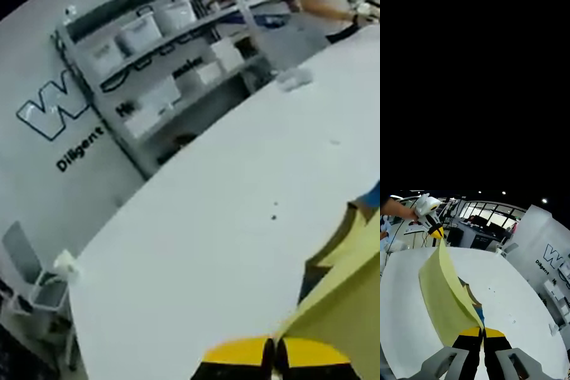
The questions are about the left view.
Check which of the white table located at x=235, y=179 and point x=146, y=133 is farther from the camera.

Out of the white table located at x=235, y=179 and point x=146, y=133, the one further from the camera is point x=146, y=133.

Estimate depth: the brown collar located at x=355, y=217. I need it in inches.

Along the camera's viewing axis, the brown collar located at x=355, y=217 is 12.8 in out.

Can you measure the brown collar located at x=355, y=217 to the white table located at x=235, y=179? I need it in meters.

The distance of the brown collar located at x=355, y=217 from the white table located at x=235, y=179 is about 0.317 m.

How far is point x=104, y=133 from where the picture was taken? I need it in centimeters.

In camera coordinates, point x=104, y=133 has a depth of 242.2 cm.

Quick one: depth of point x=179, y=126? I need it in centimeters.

From where the picture was taken, point x=179, y=126 is about 263.4 cm away.

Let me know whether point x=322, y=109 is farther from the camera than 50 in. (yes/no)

no

